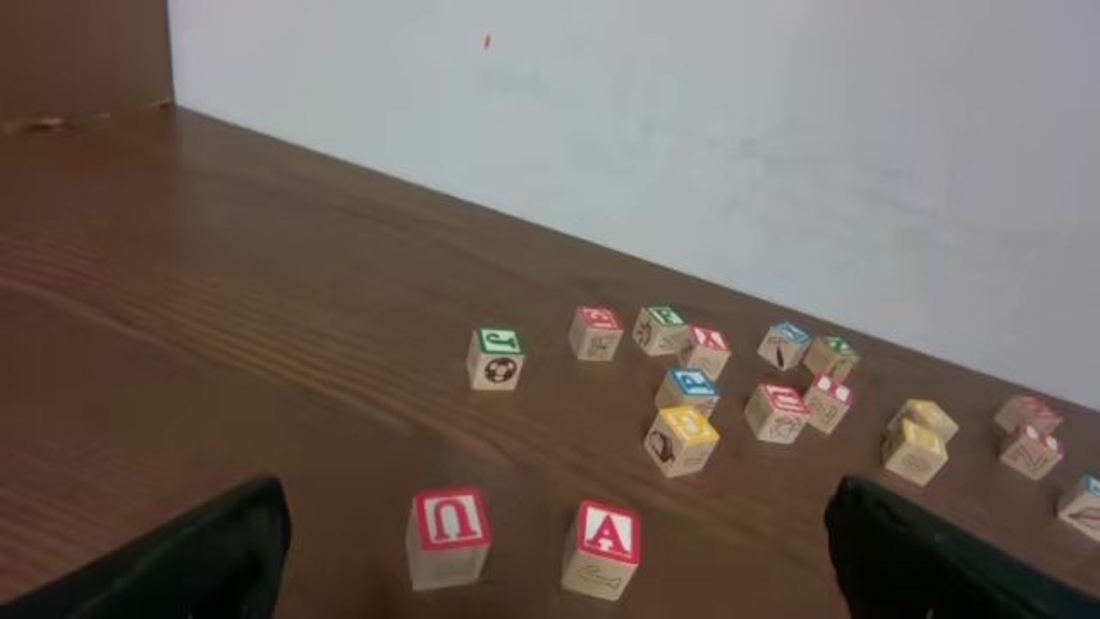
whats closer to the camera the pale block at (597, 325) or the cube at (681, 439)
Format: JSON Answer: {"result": "cube"}
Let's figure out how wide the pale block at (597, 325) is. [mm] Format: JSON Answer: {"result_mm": 41}
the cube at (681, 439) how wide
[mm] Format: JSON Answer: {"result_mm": 42}
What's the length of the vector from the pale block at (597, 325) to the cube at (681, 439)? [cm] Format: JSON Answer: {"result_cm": 11.5}
